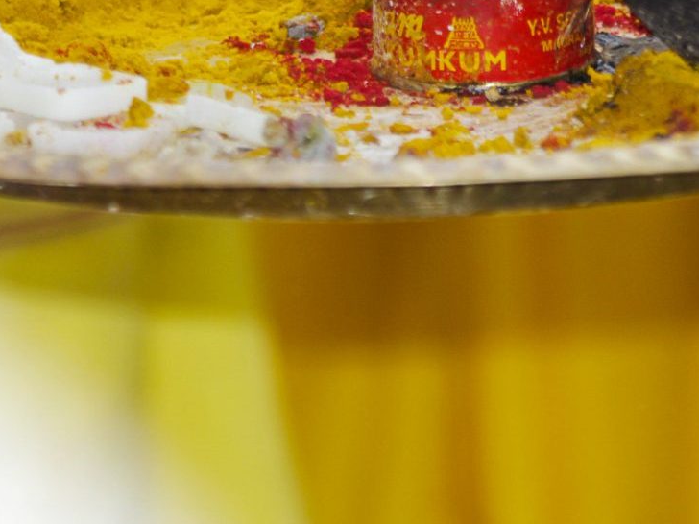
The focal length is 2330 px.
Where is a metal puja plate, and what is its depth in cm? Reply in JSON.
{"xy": [487, 178], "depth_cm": 39.6}
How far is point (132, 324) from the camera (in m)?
0.714
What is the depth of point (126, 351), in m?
0.713
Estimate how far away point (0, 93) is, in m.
0.452
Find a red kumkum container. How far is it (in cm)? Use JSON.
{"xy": [481, 8], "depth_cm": 48.6}
